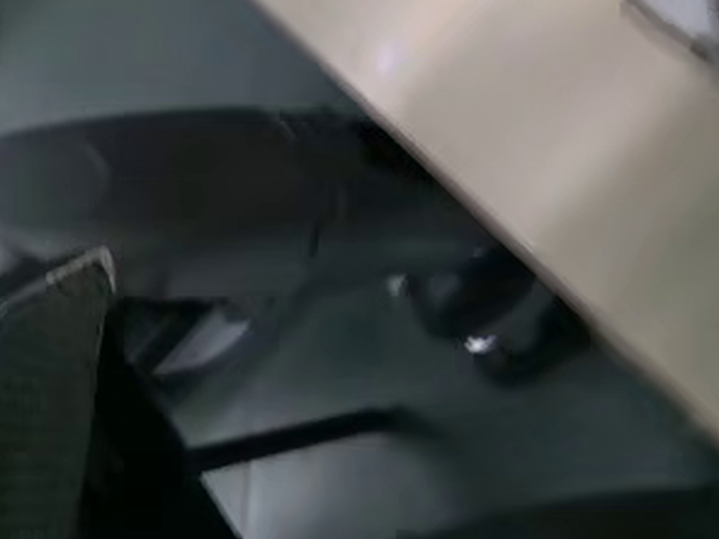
| camera-to-point at (x=61, y=508) distance (metres) | 0.089 |
| the point at (x=44, y=387) camera distance (metres) | 0.086 |
| the point at (x=42, y=244) depth (metres) | 0.374 |
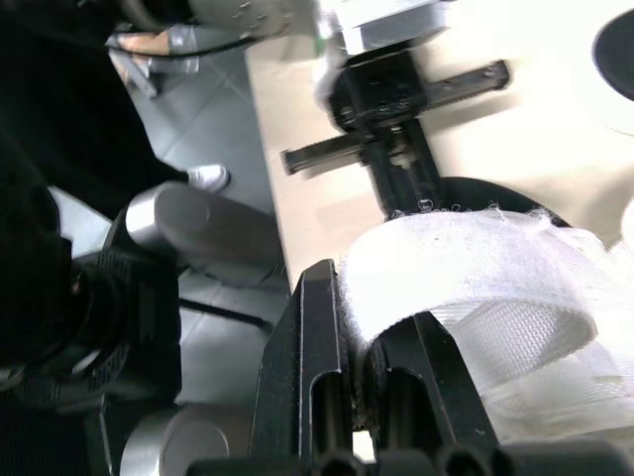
| camera-to-point at (x=160, y=16) distance (metres) | 0.253 |
| the point at (x=151, y=304) camera distance (metres) | 0.347 |
| the point at (x=174, y=190) depth (metres) | 0.410 |
